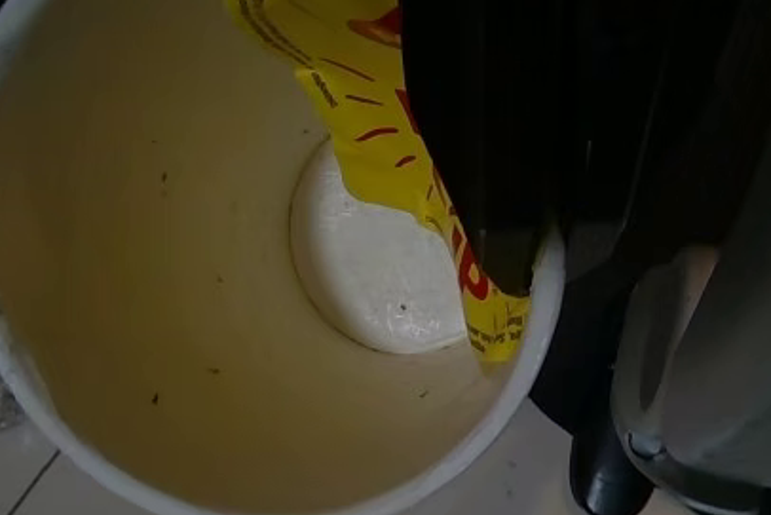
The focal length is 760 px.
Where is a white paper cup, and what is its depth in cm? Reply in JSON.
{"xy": [94, 324], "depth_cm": 11.6}
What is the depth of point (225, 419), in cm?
13.1
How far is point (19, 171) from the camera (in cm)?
9.9
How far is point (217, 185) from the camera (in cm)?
14.6
